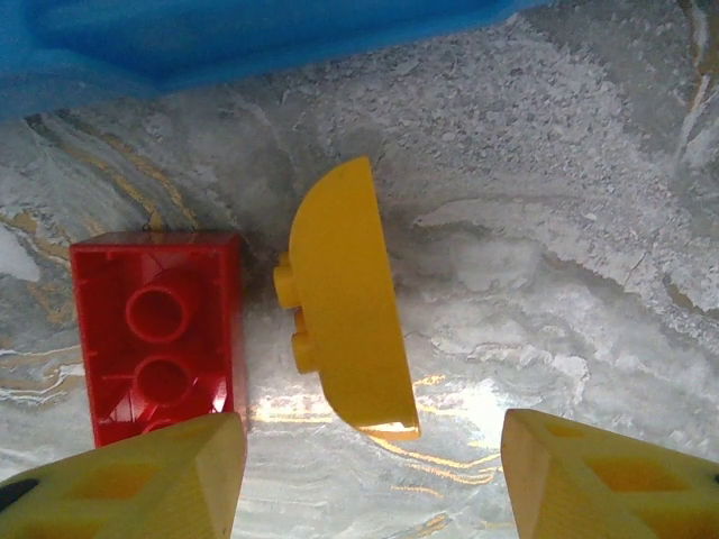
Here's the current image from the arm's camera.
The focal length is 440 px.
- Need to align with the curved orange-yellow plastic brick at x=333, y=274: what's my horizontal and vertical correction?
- left 0.8 centimeters, then up 3.3 centimeters
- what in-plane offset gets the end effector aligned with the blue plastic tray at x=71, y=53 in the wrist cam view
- left 4.0 centimeters, then up 7.3 centimeters
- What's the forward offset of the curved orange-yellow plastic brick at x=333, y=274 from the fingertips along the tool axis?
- ~1.1 centimeters
